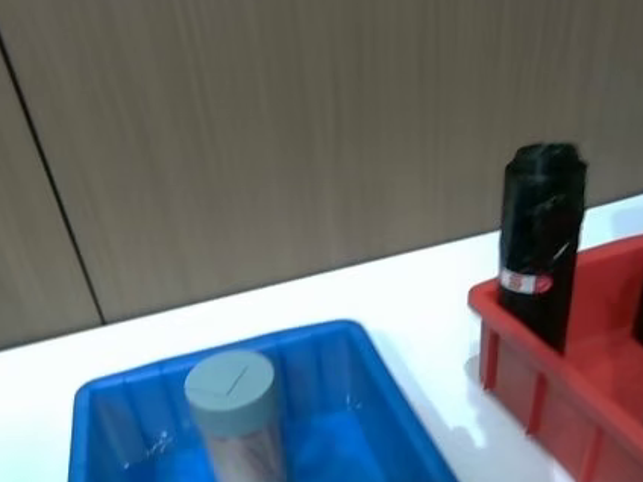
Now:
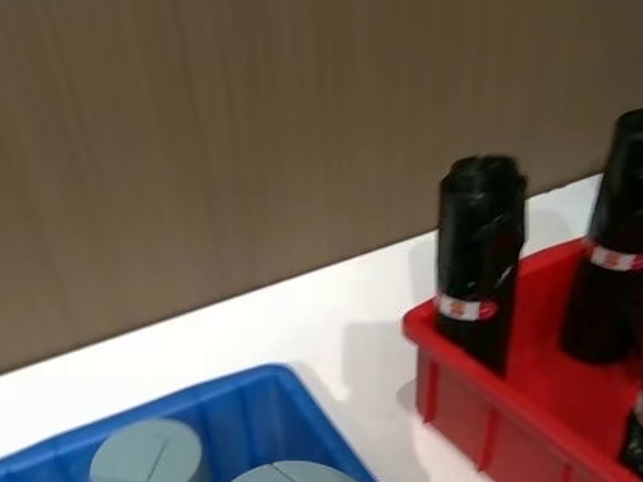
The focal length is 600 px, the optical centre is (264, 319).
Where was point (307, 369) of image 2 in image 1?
[383, 334]
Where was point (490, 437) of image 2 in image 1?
[538, 402]
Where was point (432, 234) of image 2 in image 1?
hidden
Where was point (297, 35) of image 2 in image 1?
[402, 32]
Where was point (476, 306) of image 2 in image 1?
[533, 280]
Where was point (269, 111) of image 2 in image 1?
[371, 101]
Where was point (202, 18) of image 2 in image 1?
[315, 18]
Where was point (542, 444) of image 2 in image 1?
[579, 407]
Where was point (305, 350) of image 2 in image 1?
[386, 320]
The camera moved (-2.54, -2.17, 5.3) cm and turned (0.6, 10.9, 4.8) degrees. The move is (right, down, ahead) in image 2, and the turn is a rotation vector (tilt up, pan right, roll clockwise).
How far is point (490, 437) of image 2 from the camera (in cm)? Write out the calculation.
Match in image 1: (538, 402)
Lens distortion: small
With the camera's turn undone = (538, 402) rotated by (-0.6, -10.9, -4.8) degrees = (416, 386)
Disparity in x = 416 - 490 = -74 px
Pixels from centre = 416 - 264 = 152 px
Depth = (focal length * move right - pixels from centre * move ahead) / disparity = (600 * (-2.54) - 152 * 5.3) / (-74) = (-1524 - 805.6) / (-74) = -2329.6 / (-74) = 31.5 cm
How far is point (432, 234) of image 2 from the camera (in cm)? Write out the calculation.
Match in image 1: hidden, so can't triangulate
Estimated depth: about 57.4 cm
